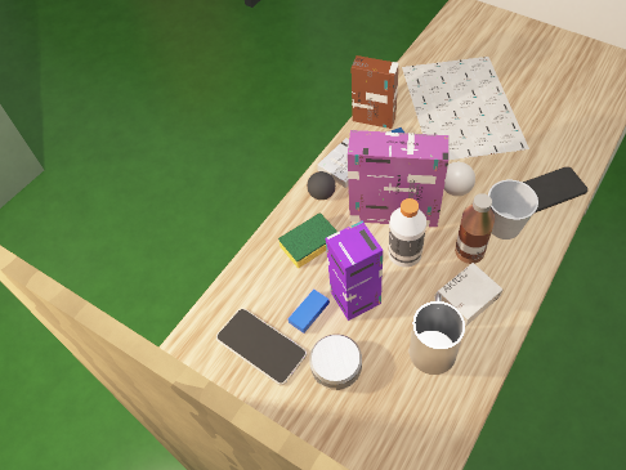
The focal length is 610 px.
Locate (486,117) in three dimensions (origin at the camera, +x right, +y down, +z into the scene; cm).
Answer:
(37.9, -25.6, 130.7)

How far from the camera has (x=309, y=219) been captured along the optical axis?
3.791ft

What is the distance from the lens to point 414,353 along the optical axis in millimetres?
984

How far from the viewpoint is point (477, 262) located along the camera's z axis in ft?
3.634

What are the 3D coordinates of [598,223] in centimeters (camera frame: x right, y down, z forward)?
(89.6, -3.6, 187.2)

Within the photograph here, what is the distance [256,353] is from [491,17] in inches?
40.40

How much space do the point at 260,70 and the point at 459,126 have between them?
1254 mm

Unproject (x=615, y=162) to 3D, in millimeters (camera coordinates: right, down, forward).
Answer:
(1019, -242, 1998)

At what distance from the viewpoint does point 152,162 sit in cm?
213.8

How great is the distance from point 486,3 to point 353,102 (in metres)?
0.539

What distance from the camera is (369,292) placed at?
1021 millimetres

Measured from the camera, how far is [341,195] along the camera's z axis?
47.97 inches

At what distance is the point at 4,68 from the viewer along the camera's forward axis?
2463mm

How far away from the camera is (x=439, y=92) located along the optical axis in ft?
4.460

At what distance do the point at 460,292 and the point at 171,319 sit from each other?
39.71 inches

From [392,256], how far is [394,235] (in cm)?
7.5

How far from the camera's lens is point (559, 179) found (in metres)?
1.191
